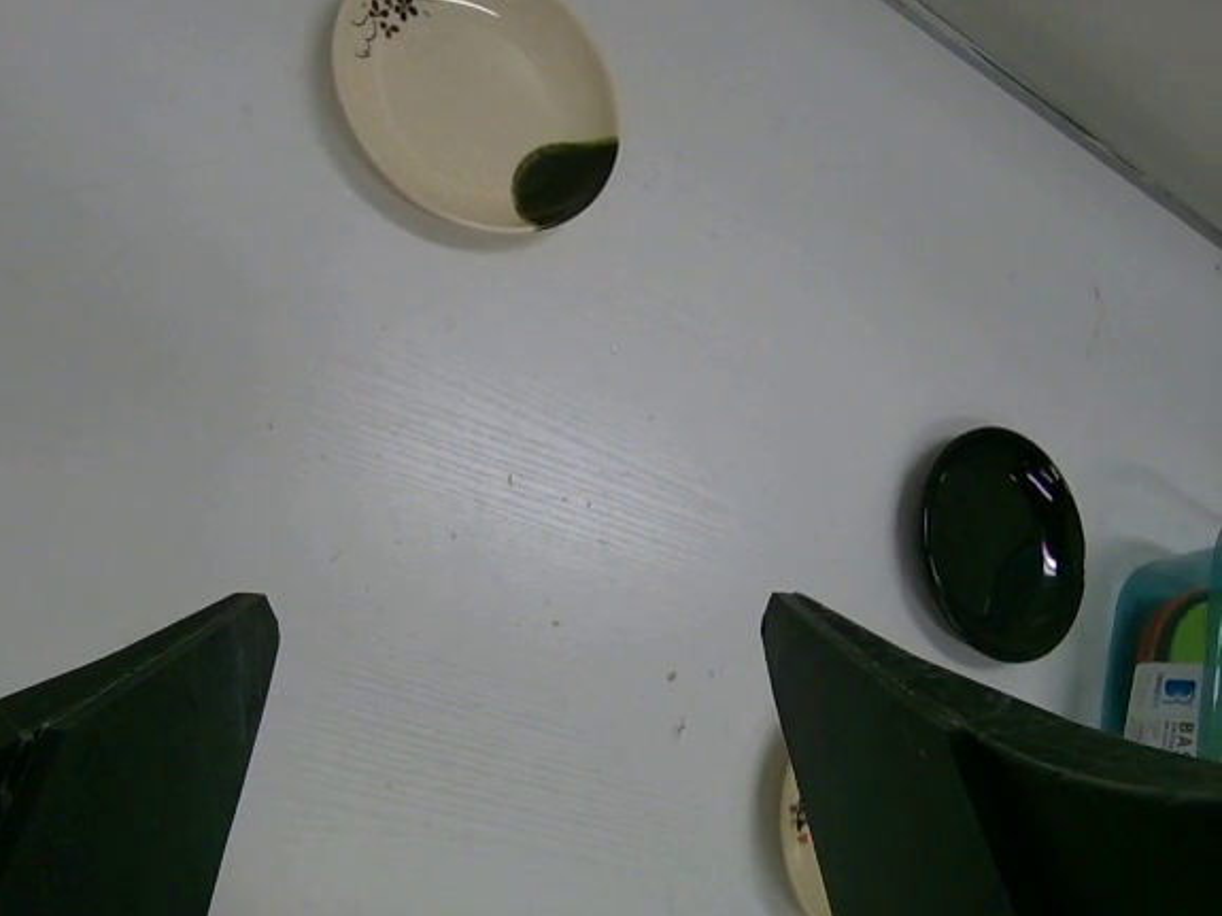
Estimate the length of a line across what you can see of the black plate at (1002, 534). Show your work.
Physical size ≈ 14.6 cm
Edge pixels: (983, 430), (1025, 660)
Size in pixels = √((1025 - 983)² + (660 - 430)²) = 234 px
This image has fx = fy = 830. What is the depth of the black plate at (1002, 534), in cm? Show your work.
Distance from the camera = focal length × physical size / size in pixels = 830 × 14.6 / 234 = 51.8 cm
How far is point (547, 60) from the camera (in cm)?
43.5
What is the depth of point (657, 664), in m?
0.423
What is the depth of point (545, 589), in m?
0.402
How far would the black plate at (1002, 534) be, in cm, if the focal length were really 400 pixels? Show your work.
Distance from the camera = focal length × physical size / size in pixels = 400 × 14.6 / 234 = 25.0 cm
